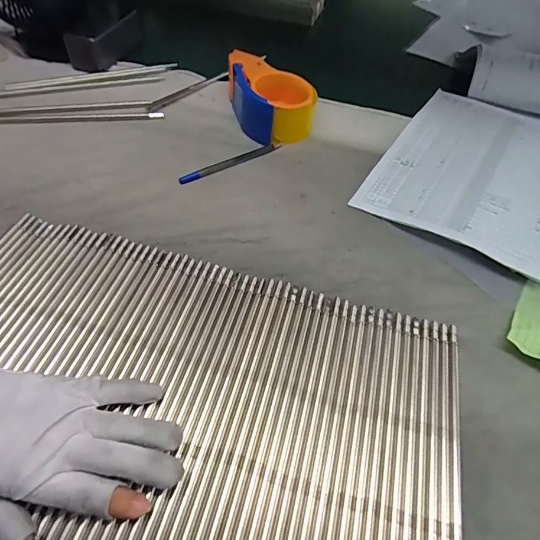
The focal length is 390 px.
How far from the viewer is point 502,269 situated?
0.396 meters

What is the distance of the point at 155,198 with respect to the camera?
444mm

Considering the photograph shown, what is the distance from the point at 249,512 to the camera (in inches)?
10.08

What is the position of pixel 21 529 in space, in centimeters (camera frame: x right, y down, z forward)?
(-14.4, 15.1, 22.9)

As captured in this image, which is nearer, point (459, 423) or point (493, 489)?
point (493, 489)

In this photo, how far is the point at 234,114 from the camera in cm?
55.9

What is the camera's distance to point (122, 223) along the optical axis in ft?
1.363

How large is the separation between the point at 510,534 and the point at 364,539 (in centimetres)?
9.9

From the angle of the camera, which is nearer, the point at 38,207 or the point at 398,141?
the point at 38,207

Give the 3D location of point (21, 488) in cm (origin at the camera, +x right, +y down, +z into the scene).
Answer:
(-14.4, 12.7, 22.9)

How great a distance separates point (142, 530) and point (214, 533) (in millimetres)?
45

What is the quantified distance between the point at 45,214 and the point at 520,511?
0.487 metres

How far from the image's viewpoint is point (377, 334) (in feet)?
1.126

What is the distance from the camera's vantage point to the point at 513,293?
1.253ft

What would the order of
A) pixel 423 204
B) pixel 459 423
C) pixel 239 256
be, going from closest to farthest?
pixel 459 423 < pixel 239 256 < pixel 423 204

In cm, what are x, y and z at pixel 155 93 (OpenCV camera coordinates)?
(-16.8, -25.9, 57.8)

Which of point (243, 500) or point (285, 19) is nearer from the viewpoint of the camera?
point (243, 500)

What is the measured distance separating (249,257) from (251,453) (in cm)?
18.4

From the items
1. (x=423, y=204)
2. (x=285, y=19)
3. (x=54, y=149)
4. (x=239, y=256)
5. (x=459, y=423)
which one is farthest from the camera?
(x=285, y=19)

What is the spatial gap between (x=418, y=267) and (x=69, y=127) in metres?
0.483

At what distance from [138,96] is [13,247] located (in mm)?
305

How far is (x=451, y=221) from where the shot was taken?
419mm

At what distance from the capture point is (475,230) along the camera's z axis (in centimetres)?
41.2
